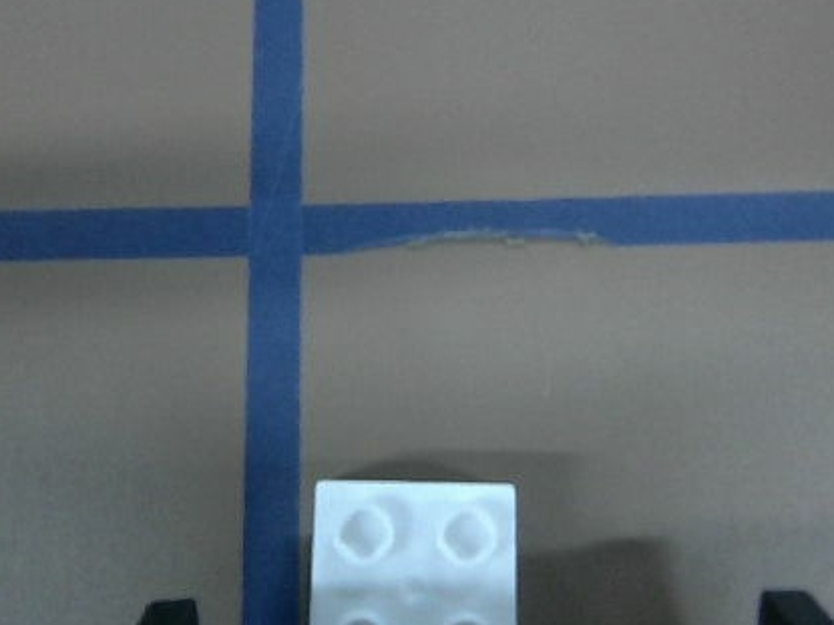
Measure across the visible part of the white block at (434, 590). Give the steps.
Actual size ≈ 3.1 cm
Opposite edges: (311, 587), (514, 592)
Apparent size = √((514 - 311)² + (592 - 587)²) = 203 px
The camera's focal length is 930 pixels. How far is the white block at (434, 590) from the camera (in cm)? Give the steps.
Distance from the camera = focal length × actual size / apparent size = 930 × 3.1 / 203 = 14.2 cm
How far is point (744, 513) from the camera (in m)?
0.165
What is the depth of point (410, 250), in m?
0.176
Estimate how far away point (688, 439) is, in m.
0.168
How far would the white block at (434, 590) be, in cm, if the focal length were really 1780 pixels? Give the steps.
Distance from the camera = focal length × actual size / apparent size = 1780 × 3.1 / 203 = 27.2 cm
